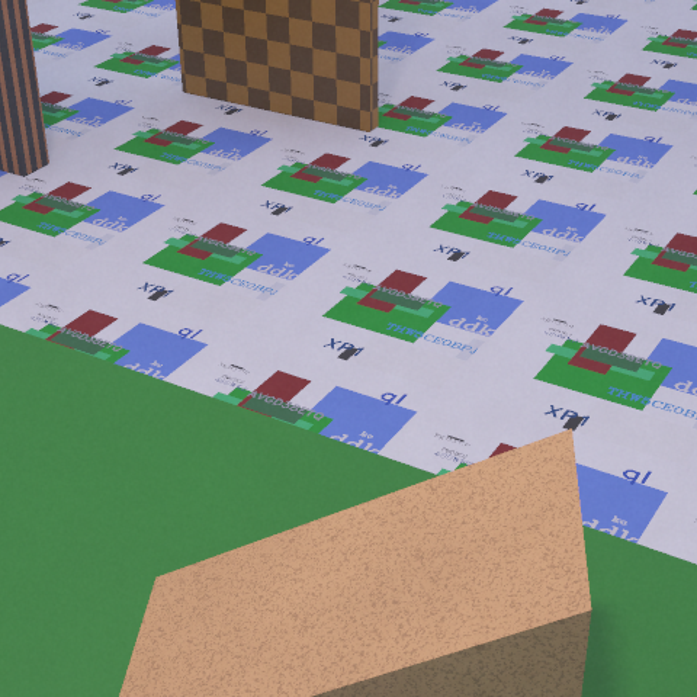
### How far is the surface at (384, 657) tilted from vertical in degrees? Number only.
63

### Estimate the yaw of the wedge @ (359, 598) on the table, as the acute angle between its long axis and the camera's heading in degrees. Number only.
85

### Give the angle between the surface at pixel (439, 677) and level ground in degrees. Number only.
90

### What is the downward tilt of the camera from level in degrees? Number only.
32

